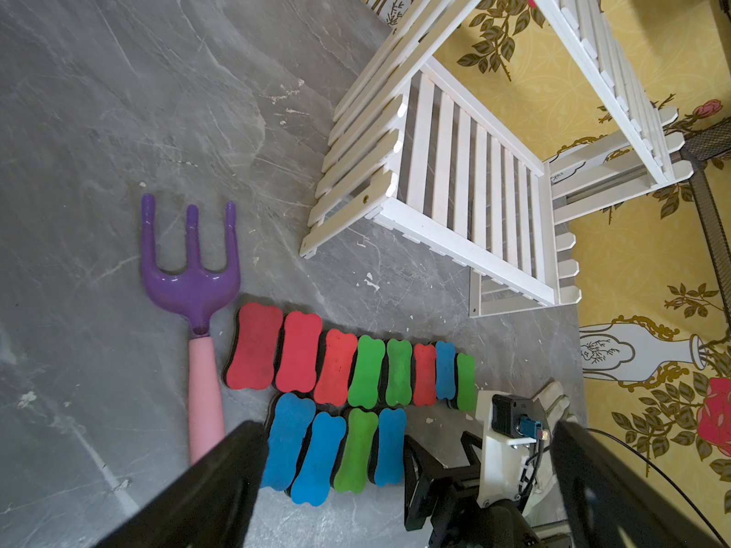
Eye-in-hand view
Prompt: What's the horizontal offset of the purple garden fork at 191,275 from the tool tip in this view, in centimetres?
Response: 18.7 left

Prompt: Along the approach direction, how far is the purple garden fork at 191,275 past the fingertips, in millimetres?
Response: 175

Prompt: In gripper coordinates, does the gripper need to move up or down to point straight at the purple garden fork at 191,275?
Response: down

